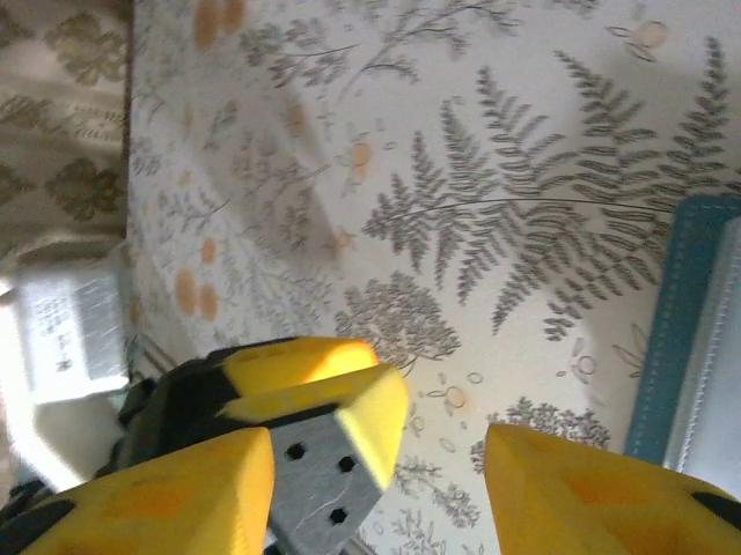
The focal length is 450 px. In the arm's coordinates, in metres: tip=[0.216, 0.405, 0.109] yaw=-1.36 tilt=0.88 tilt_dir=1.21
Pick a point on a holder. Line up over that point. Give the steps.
Holder: pixel (683, 301)
Going straight down, the gripper lands at: (565, 373)
Error right in the image ≈ 0.036 m
Error up in the image ≈ 0.027 m
Image right, in the arm's axes = (cos(yaw), sin(yaw)) = (cos(-1.36), sin(-1.36)) = (0.209, -0.978)
Image up, in the arm's axes = (-sin(yaw), cos(yaw)) = (0.978, 0.209)
Move = error right × image right + error up × image up = 0.036 × (0.209, -0.978) + 0.027 × (0.978, 0.209) = (0.034, -0.030) m
Target = tip + move = (0.216, 0.405) + (0.034, -0.030) = (0.250, 0.375) m
Distance to move = √(0.034² + (-0.030)²) = 0.045 m
Lined up to begin with (within 0.02 m)? 0.045 ≥ 0.02, so no
